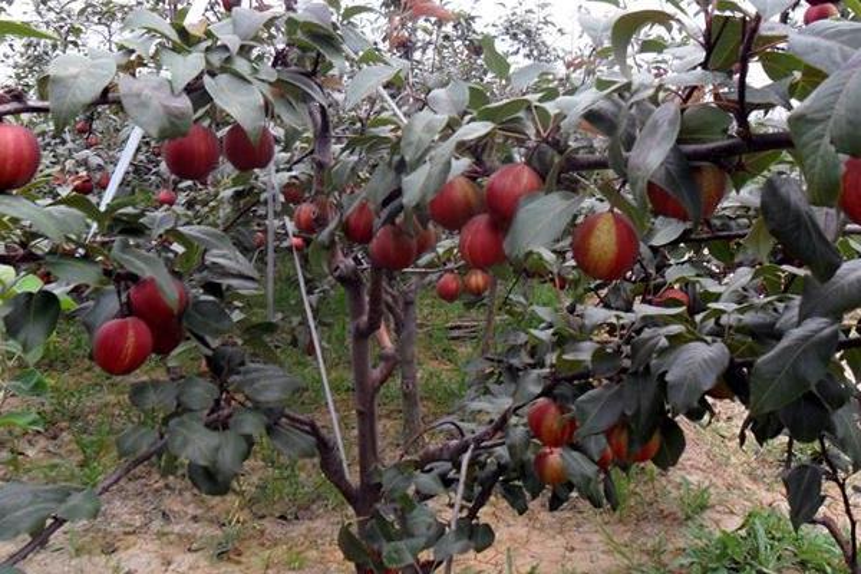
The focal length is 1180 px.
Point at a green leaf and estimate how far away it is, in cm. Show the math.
Location: (798, 227)
Endpoints: (767, 181), (830, 277)
Size in pixels = sqrt((830 - 767)**2 + (277 - 181)**2) = 115 px
Actual size ~ 10.4 cm
Distance = focal length * actual size / size in pixels = 1180 * 10.4 / 115 = 106.7 cm
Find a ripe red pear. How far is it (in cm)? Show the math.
Location: (705, 185)
Endpoints: (652, 208), (728, 180)
Size in pixels = sqrt((728 - 652)**2 + (208 - 180)**2) = 81 px
Actual size ~ 7.7 cm
Distance = focal length * actual size / size in pixels = 1180 * 7.7 / 81 = 112.2 cm
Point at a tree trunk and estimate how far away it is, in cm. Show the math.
Location: (409, 366)
Endpoints: (409, 284), (415, 445)
Size in pixels = sqrt((415 - 409)**2 + (445 - 284)**2) = 161 px
Actual size ~ 39.9 cm
Distance = focal length * actual size / size in pixels = 1180 * 39.9 / 161 = 292.4 cm
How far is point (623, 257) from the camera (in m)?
1.196
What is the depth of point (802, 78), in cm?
107.2
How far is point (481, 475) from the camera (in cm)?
186.4
